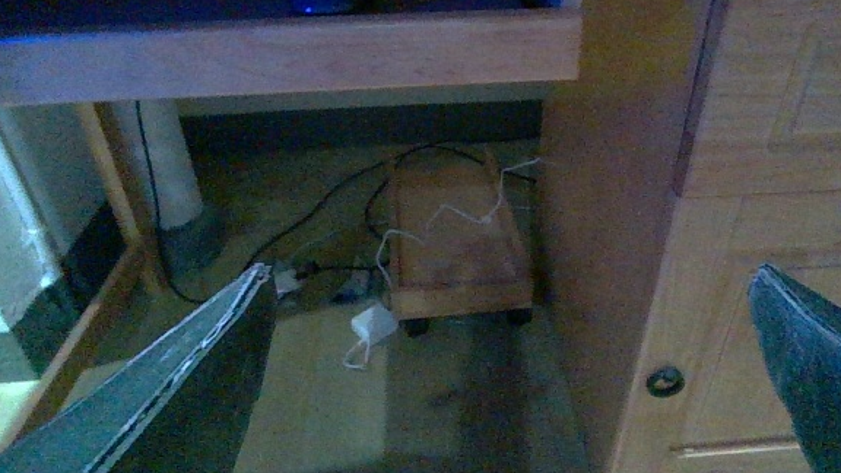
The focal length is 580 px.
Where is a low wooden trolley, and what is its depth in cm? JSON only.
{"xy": [453, 254], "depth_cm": 107.0}
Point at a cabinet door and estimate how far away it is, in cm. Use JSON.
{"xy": [781, 240], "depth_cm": 51.5}
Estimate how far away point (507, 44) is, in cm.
37.8
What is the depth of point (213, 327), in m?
0.08
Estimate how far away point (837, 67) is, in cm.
42.7
